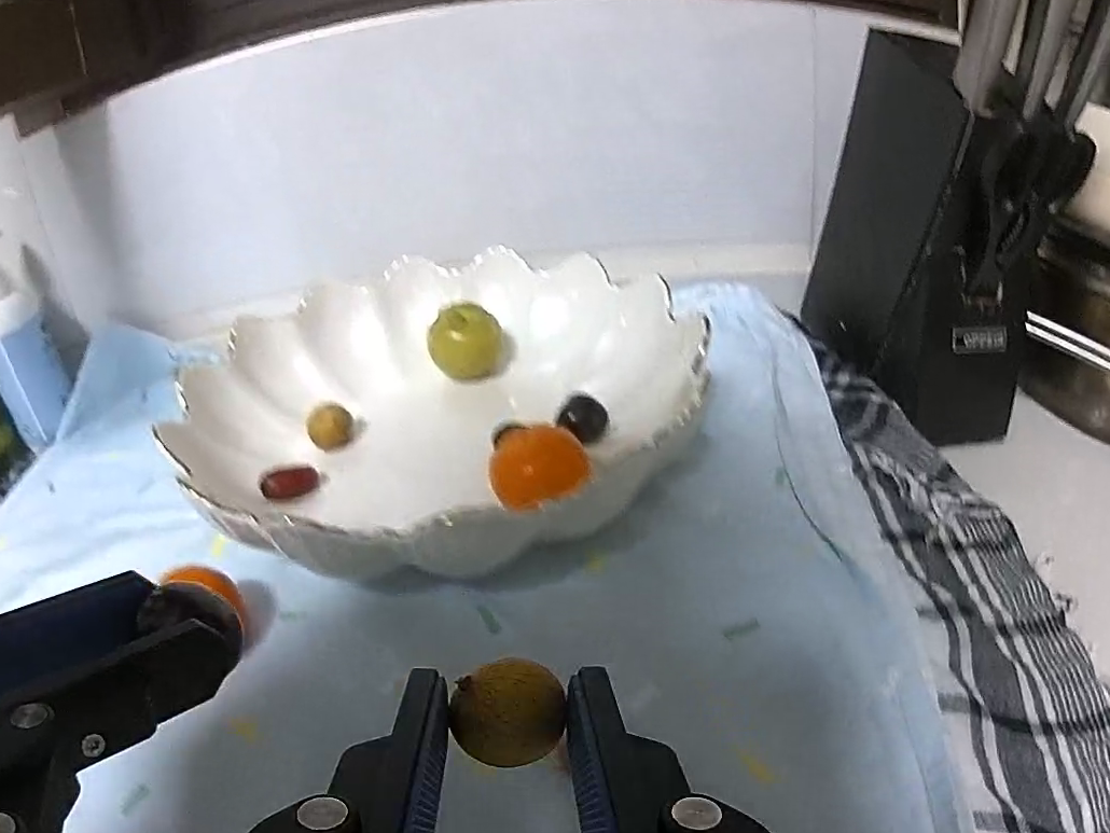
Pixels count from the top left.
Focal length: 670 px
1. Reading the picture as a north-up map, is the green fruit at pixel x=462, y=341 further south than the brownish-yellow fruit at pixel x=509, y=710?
no
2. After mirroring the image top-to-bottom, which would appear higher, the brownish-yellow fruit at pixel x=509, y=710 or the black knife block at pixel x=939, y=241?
the brownish-yellow fruit
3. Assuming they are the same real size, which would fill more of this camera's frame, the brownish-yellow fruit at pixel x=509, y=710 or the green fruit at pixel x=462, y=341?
the brownish-yellow fruit
